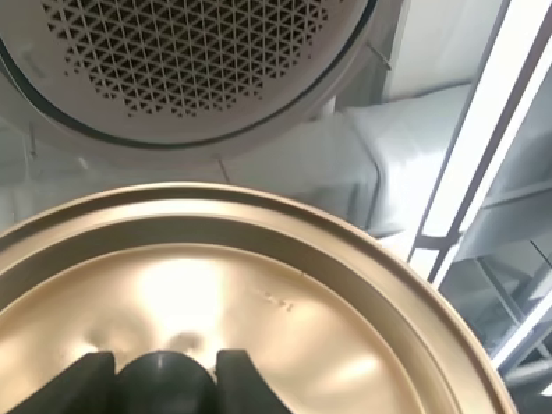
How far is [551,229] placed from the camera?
243.8cm

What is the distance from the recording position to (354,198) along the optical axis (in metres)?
1.943

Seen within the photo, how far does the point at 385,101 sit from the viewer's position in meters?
1.997

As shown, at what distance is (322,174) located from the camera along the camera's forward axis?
6.101ft

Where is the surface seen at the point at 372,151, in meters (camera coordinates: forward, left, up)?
(1.905, -0.325, 0.187)

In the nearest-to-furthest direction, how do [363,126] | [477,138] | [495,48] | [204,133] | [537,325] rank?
[204,133], [495,48], [477,138], [363,126], [537,325]

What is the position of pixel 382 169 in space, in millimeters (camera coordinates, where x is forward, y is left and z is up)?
(1857, -349, 122)

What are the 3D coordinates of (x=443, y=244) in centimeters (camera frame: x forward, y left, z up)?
(206.7, -61.5, -14.3)

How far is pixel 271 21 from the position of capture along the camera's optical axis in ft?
3.602

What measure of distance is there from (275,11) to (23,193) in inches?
49.57

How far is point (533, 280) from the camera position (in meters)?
2.860

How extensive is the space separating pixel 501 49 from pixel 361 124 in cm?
57.7

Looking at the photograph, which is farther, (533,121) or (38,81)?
(533,121)

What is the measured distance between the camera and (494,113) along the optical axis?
165.6 centimetres

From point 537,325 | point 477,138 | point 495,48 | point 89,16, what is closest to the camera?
point 89,16

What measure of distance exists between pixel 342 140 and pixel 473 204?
0.519 meters

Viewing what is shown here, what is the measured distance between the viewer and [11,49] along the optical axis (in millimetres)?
971

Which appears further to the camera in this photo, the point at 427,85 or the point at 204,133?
the point at 427,85

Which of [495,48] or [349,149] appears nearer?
[495,48]

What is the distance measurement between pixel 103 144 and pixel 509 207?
5.442 feet

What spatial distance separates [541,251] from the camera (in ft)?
8.843

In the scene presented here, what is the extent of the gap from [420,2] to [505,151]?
0.604m

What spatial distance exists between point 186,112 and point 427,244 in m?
1.226
